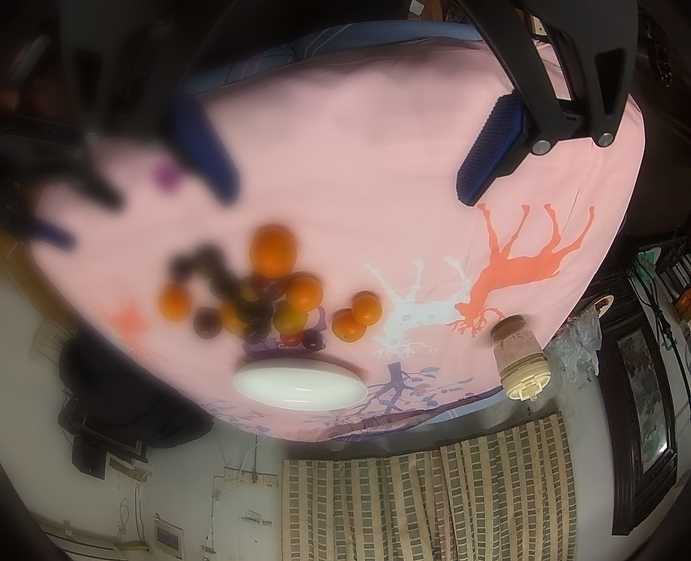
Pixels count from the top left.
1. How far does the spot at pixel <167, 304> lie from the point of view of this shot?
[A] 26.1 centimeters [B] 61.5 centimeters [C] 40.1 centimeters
[A] 26.1 centimeters
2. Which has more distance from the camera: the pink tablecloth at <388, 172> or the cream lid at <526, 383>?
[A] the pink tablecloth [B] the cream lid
[B] the cream lid
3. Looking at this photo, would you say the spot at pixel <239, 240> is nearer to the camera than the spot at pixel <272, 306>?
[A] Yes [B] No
[A] Yes
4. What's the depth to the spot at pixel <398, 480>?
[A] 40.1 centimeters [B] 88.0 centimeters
[B] 88.0 centimeters
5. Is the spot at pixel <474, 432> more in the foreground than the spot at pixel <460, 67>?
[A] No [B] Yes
[A] No
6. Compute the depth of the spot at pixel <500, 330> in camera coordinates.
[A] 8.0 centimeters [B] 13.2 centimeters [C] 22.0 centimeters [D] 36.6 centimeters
[D] 36.6 centimeters
